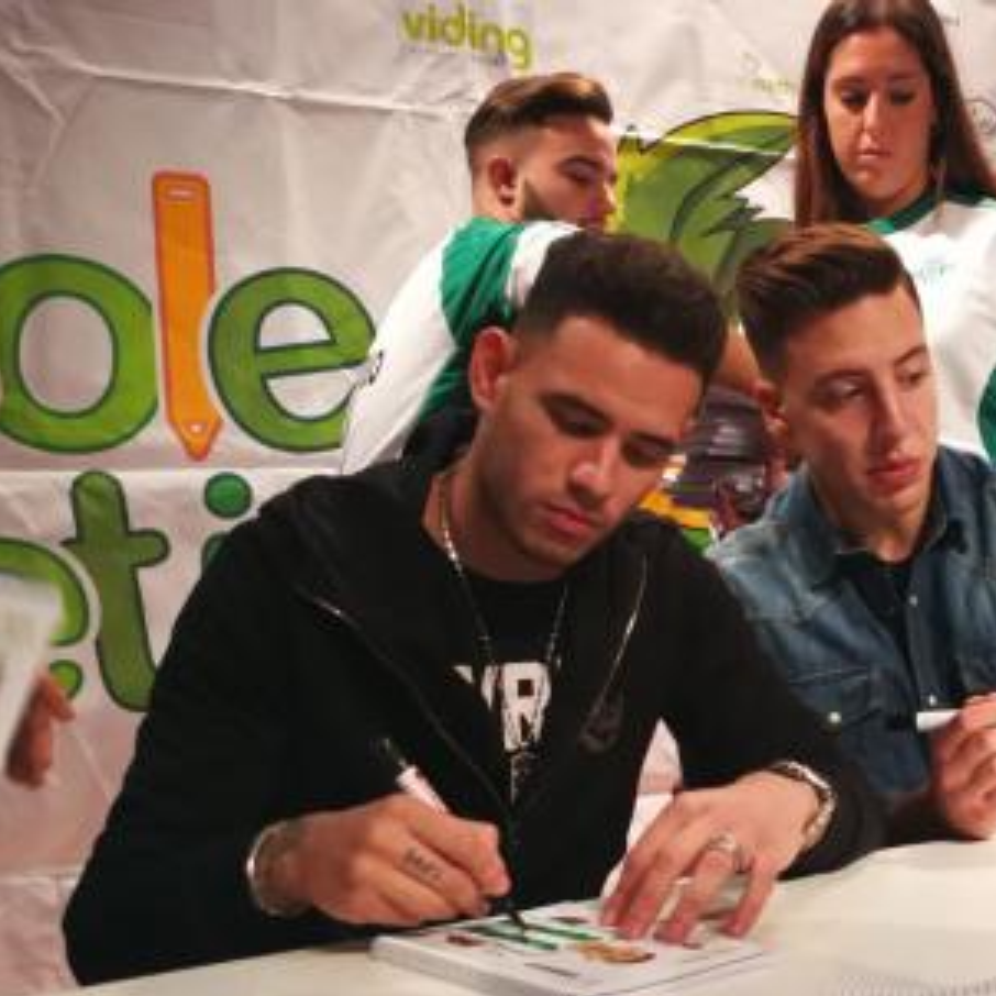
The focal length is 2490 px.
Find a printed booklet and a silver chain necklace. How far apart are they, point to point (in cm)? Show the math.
Printed booklet: pixel (562, 958), depth ≈ 152.7 cm
Silver chain necklace: pixel (473, 605), depth ≈ 187.1 cm
Offset in the image plane ≈ 24.1 cm
Depth offset = 187.1 − 152.7 = 34.4 cm
Straight-line distance = √(offset in the image plane² + depth offset²) = √(24.1² + 34.4²) = 42.0 cm
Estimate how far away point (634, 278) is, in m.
1.968
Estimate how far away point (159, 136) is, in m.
2.801
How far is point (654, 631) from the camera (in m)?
1.956
